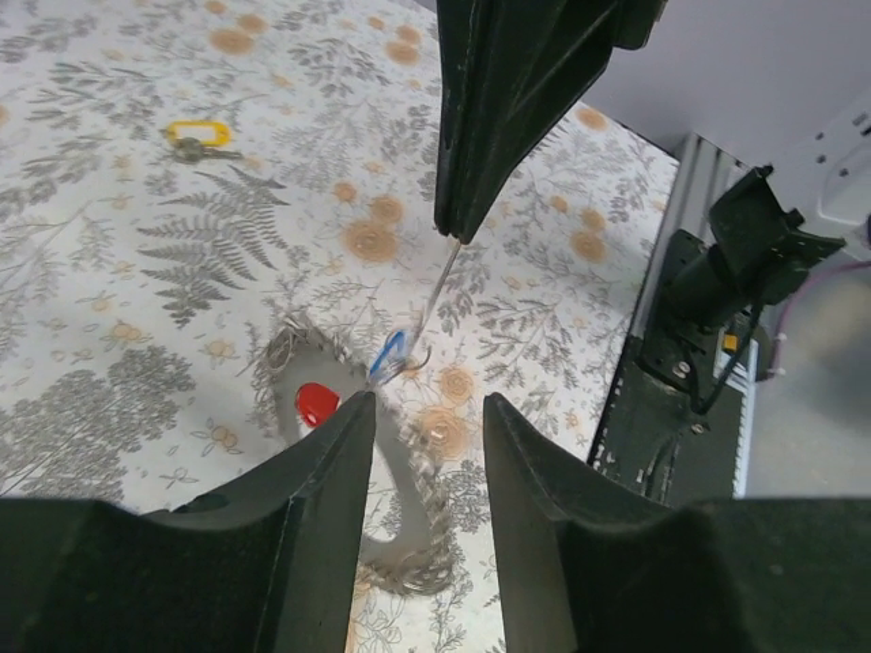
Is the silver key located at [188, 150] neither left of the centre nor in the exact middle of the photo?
no
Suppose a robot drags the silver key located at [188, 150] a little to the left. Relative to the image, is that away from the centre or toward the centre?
away from the centre
